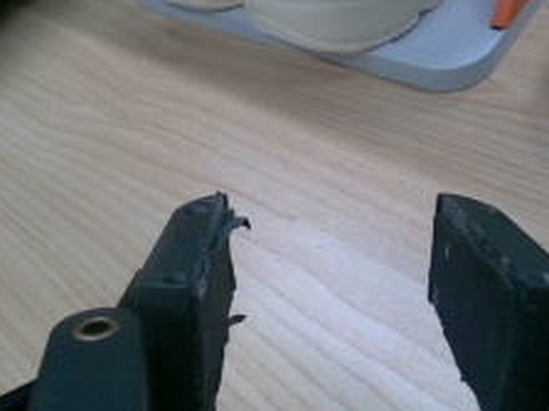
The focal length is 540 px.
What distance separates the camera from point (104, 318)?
7.2 centimetres

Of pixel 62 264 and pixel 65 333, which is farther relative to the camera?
pixel 62 264

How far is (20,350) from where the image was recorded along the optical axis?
21.7cm

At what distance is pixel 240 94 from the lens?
10.49 inches

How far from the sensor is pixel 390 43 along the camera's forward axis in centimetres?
23.6

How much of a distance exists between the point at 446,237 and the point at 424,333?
8.8cm

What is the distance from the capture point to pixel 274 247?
0.684 feet

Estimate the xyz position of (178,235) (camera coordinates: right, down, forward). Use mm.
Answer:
(-16, 5, 88)

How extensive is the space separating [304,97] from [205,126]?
5.0 cm

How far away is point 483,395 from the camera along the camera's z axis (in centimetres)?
8.1

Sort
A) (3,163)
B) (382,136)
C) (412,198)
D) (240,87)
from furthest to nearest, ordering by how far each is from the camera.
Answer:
(3,163)
(240,87)
(382,136)
(412,198)

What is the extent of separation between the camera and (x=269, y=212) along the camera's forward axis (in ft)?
0.718

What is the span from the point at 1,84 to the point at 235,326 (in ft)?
0.811

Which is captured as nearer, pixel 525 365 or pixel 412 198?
pixel 525 365

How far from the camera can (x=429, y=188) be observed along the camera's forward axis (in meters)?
0.202

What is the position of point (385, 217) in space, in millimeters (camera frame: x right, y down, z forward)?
(42, 5, 201)

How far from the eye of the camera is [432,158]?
21.0cm

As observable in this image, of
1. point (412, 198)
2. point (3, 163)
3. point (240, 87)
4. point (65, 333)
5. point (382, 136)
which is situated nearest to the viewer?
point (65, 333)

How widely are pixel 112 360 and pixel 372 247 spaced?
0.143m

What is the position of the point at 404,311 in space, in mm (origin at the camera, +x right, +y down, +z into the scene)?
(44, 35, 178)

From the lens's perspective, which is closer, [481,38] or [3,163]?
[481,38]

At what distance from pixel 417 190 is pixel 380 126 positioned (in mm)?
38

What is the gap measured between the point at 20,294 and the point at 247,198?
0.354 feet
